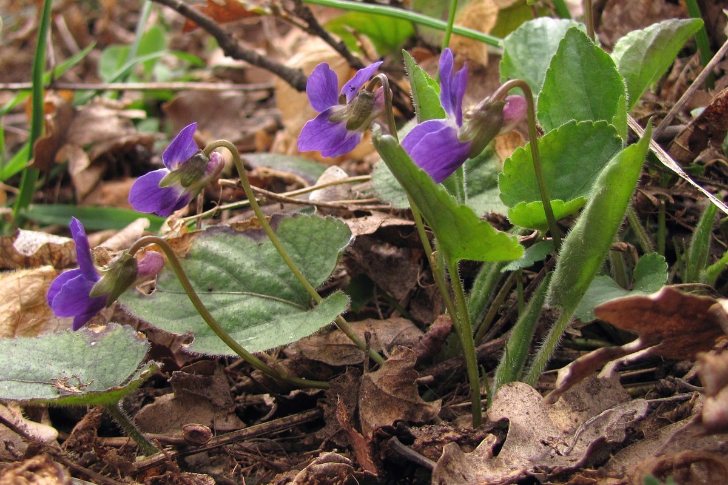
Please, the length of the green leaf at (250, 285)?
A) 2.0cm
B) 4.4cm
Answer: B
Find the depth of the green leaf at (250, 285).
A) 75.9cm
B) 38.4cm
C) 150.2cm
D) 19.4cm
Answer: D
